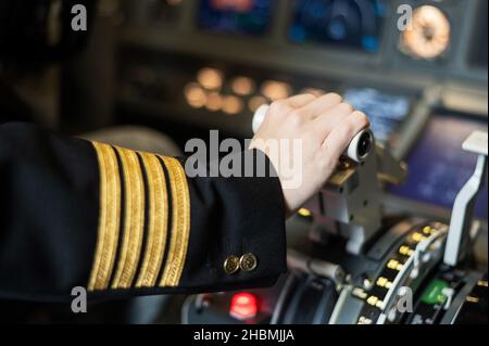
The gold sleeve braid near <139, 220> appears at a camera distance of 84.2 centimetres.
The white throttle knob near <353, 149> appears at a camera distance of 89.6 centimetres.
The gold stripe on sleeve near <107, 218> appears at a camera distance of 82.2 centimetres.
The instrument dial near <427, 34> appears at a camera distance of 159.3 centimetres.
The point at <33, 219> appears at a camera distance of 79.8 centimetres.
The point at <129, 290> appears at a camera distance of 85.6 centimetres.
